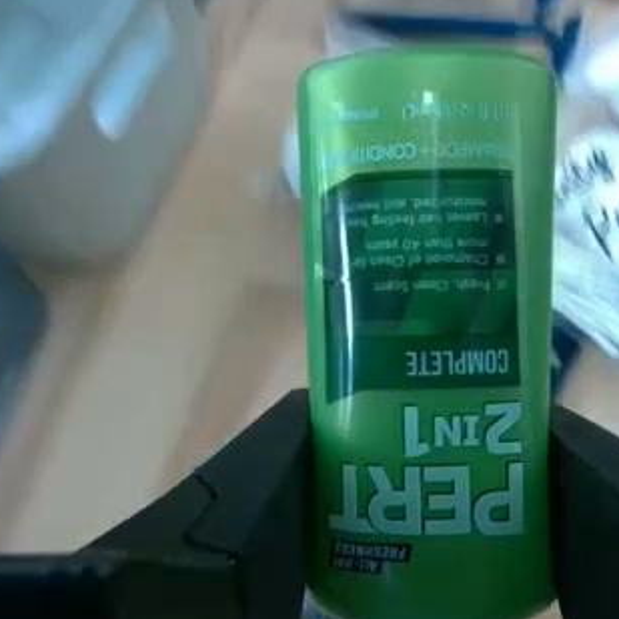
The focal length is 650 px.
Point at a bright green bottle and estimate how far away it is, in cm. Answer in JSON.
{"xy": [413, 303], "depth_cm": 8.2}
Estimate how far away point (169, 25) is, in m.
0.26
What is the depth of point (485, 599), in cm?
8.2
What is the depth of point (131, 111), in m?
0.25
